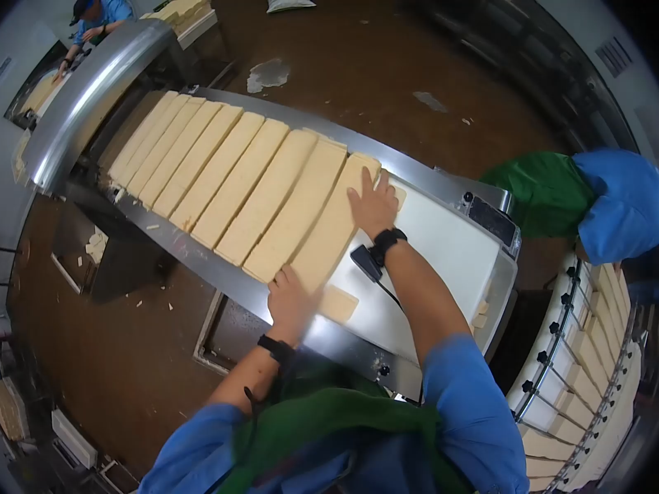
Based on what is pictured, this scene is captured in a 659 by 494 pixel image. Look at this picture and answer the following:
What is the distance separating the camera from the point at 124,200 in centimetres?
64.8

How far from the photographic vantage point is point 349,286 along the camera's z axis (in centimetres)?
56.4

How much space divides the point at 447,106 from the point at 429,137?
62.6 cm

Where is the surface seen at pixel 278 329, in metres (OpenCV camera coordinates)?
(-0.094, 0.153, 0.446)

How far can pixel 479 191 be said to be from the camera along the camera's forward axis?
622 millimetres

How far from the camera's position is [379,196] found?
0.52m

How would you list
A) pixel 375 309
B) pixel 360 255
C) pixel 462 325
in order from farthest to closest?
1. pixel 375 309
2. pixel 360 255
3. pixel 462 325

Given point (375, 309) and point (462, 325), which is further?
point (375, 309)

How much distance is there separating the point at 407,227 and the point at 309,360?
38.6 cm

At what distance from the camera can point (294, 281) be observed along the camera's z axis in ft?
1.69

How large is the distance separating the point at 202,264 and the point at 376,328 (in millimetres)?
454

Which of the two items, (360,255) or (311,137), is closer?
(360,255)

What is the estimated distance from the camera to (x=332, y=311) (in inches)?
21.76

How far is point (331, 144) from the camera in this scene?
58.7cm

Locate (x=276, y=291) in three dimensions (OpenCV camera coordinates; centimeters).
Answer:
(-10.7, 9.0, 49.6)

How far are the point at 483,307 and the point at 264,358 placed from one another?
3.235 ft

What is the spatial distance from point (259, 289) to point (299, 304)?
4.92 inches

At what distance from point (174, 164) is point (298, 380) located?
67.3cm

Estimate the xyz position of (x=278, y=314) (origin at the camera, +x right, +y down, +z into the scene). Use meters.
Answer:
(-0.097, 0.129, 0.469)

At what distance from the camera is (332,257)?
1.730ft

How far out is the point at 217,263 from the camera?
0.58m

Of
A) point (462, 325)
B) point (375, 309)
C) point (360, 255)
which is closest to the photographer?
point (462, 325)
